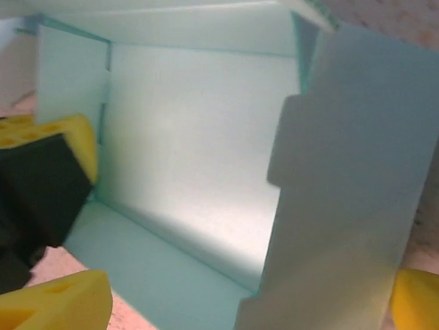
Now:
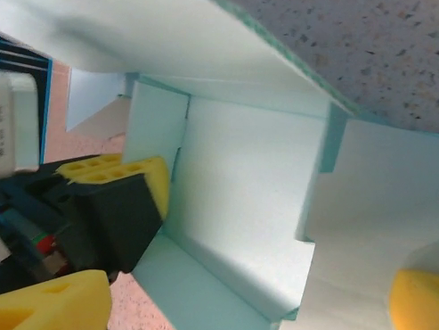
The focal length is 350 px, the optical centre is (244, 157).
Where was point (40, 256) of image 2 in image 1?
out of view
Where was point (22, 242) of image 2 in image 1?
out of view
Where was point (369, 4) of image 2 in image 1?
out of view
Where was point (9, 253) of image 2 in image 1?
out of view
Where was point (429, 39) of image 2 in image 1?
out of view
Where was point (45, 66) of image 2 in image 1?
out of view
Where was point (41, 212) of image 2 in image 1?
out of view
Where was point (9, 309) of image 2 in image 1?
on the gripper
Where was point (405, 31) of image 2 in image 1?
out of view
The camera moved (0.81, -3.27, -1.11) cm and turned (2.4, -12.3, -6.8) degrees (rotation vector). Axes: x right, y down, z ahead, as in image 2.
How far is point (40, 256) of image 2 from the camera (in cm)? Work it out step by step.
In image 1: out of view, so can't triangulate
Estimated depth ≈ 14.2 cm
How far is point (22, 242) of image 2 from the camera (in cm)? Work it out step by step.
In image 1: out of view, so can't triangulate
Estimated depth ≈ 14.8 cm
